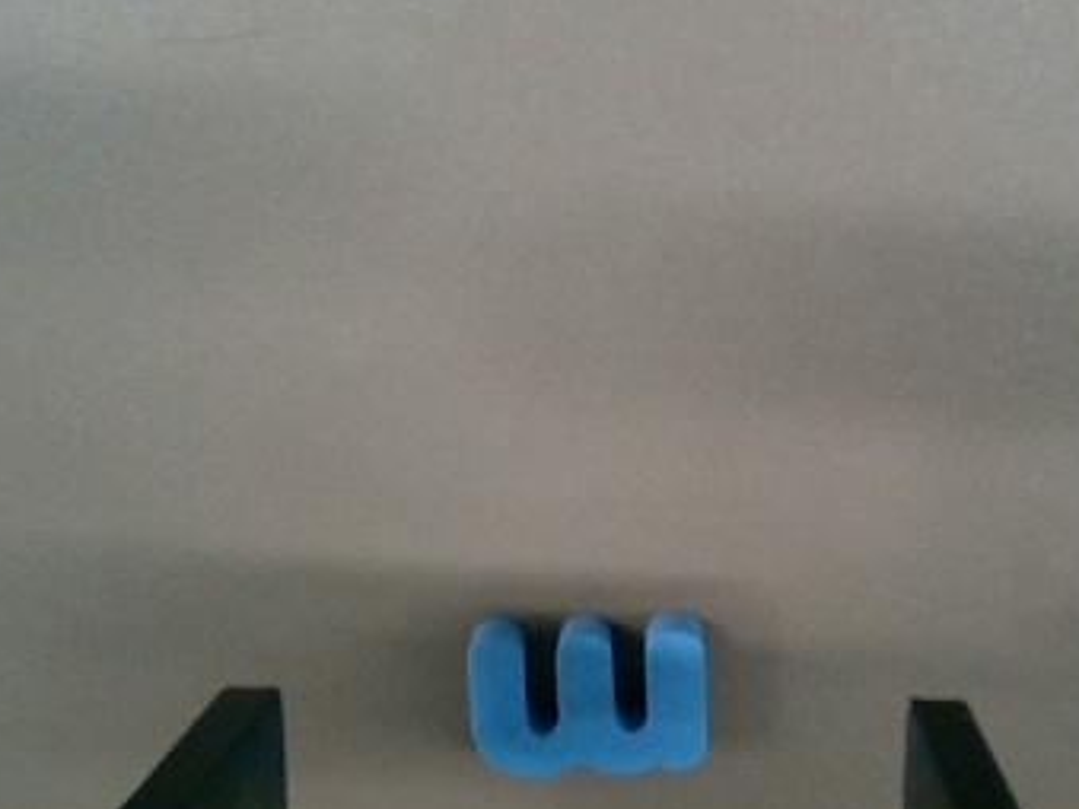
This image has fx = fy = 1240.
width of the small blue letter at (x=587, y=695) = 1.0 inches
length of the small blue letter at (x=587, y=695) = 1.5 inches
